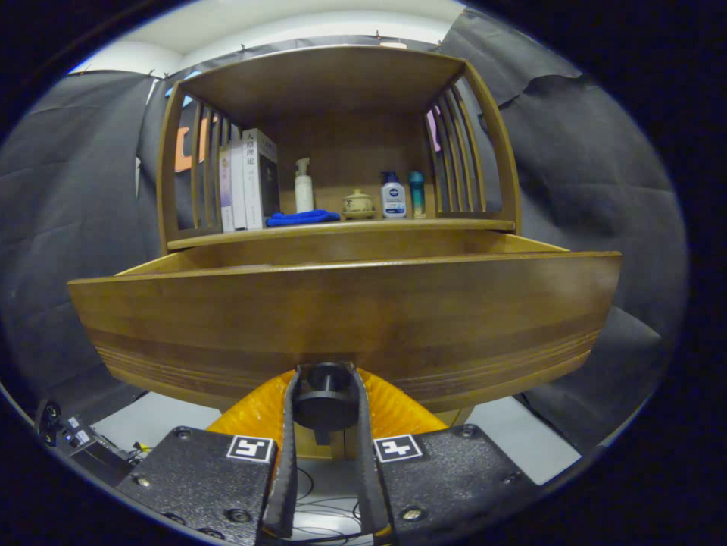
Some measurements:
Question: In this picture, how far from the camera is the blue cloth near x=301, y=218?
Answer: Roughly 0.500 m

Question: From the camera's point of view, which is nearer: the countertop near x=338, y=230 or point x=215, y=319?
Answer: Point x=215, y=319

Question: I want to know how far the drawer near x=338, y=318 is from the camera.
Answer: Roughly 0.135 m

